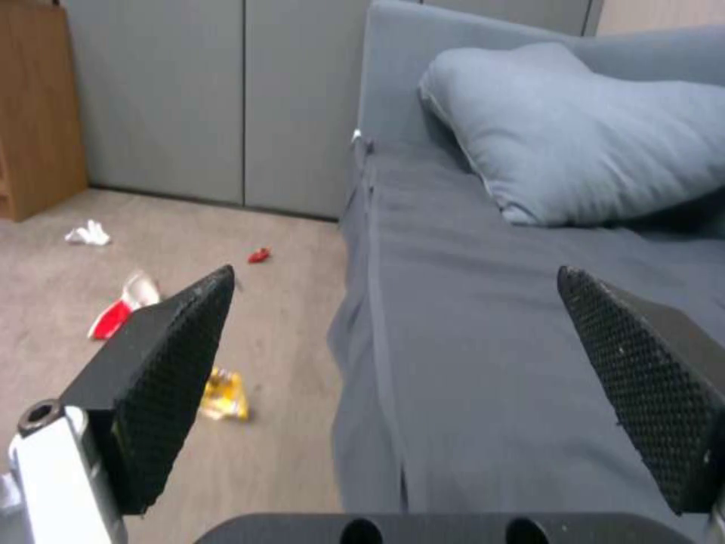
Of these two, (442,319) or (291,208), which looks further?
(291,208)

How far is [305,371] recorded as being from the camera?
71.8 centimetres

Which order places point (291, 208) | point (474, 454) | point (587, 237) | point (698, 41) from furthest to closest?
point (291, 208) > point (698, 41) > point (587, 237) > point (474, 454)

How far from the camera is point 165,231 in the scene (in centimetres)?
109.9

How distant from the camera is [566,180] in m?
0.56

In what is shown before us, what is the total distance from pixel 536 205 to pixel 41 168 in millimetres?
1303

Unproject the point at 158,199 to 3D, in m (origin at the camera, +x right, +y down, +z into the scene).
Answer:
(-0.717, -0.193, 1.276)

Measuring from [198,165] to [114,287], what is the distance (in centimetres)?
51.4

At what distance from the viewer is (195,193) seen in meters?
1.29

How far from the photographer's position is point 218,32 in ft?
3.67

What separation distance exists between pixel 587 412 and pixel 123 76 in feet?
4.55

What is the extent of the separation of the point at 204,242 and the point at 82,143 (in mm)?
534

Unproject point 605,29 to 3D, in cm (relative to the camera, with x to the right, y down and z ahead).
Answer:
(75.8, -57.6, 114.8)

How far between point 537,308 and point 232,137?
1144 millimetres

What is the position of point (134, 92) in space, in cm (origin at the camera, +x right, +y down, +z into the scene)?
(-73.1, -43.3, 116.3)

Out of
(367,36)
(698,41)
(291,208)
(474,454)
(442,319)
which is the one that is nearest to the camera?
(474,454)

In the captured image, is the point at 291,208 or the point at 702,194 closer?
the point at 702,194

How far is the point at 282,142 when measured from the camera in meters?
1.25

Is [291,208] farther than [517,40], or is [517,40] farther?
[291,208]

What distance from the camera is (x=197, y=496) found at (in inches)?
19.38

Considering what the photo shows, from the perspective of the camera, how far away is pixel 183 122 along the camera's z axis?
1.21 metres

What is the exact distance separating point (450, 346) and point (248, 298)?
0.72 metres

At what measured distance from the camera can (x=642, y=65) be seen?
835mm
